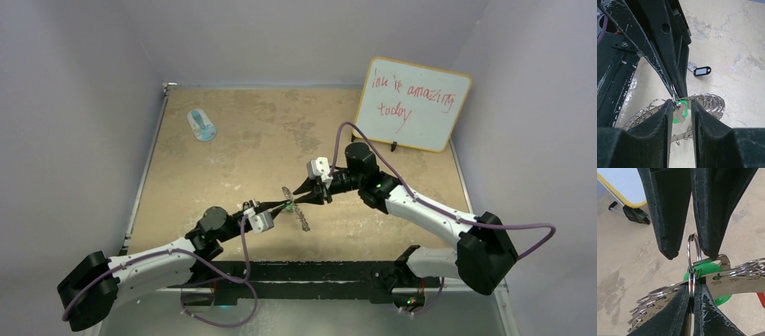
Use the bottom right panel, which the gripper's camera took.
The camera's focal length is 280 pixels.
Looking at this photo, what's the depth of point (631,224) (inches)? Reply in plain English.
Relative to the camera, point (631,224) sits at a depth of 22.9 inches.
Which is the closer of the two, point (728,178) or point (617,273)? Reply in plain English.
Of point (728,178) and point (617,273), the lower depth value goes to point (728,178).
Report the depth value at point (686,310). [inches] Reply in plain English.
Looking through the camera, point (686,310) is about 4.1 inches away.
